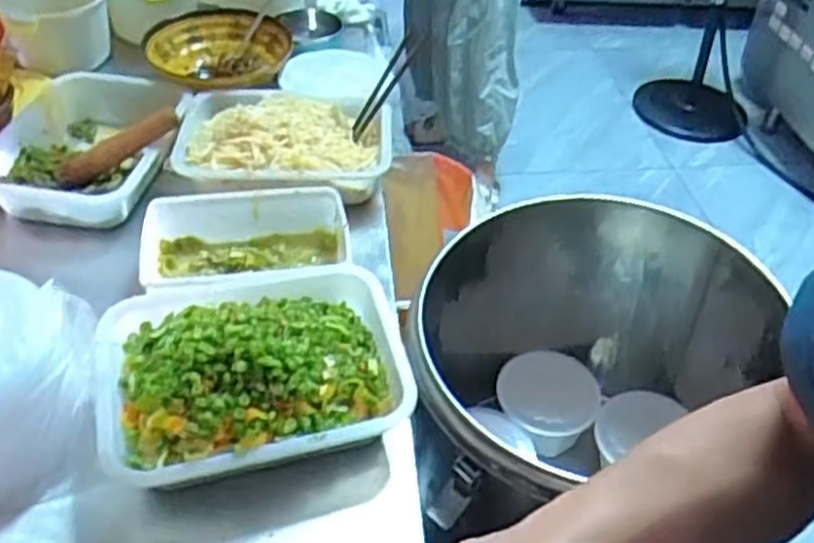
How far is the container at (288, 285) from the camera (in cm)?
74.2
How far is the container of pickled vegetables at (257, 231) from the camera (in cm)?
89.9
